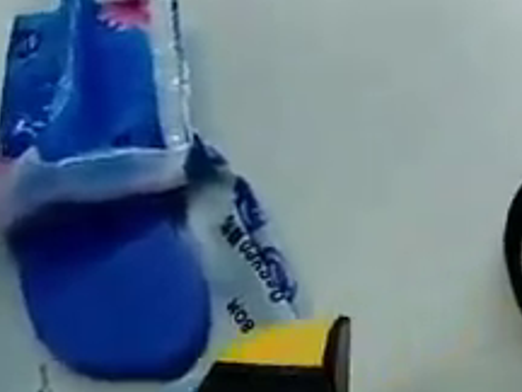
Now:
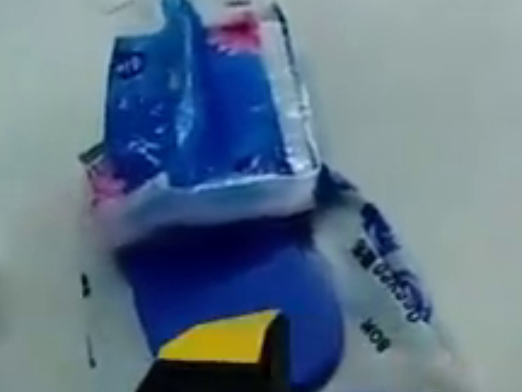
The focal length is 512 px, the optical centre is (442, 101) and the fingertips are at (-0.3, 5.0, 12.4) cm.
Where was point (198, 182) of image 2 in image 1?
[67, 156]
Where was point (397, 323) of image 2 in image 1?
[260, 303]
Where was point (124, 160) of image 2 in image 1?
[12, 139]
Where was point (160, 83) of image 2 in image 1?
[52, 61]
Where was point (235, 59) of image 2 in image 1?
[123, 34]
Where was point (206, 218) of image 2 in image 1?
[87, 195]
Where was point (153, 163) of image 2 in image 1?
[33, 140]
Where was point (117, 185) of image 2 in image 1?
[3, 162]
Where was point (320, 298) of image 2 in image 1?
[188, 277]
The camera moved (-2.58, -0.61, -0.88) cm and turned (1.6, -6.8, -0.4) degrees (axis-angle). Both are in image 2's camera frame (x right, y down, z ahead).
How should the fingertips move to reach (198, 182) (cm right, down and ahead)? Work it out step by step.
In image 1: (67, 156)
Lens distortion: too large to triangulate
Estimated depth ~ 17.1 cm
Right of the camera ~ -8.9 cm
Down from the camera ~ 3.0 cm
Offset = (right, down, depth) - fingertips = (-8.9, 3.0, 17.1) - (-0.3, 5.0, 12.4) = (-8.6, -2.0, 4.7) cm
If I closed now, would that point be between the fingertips? no
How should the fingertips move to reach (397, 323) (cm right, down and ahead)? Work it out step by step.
In image 1: (260, 303)
Lens distortion: too large to triangulate
Estimated depth ~ 16.1 cm
Right of the camera ~ -1.5 cm
Down from the camera ~ 7.5 cm
Offset = (right, down, depth) - fingertips = (-1.5, 7.5, 16.1) - (-0.3, 5.0, 12.4) = (-1.2, 2.5, 3.7) cm
If I closed now, would that point be between the fingertips? no
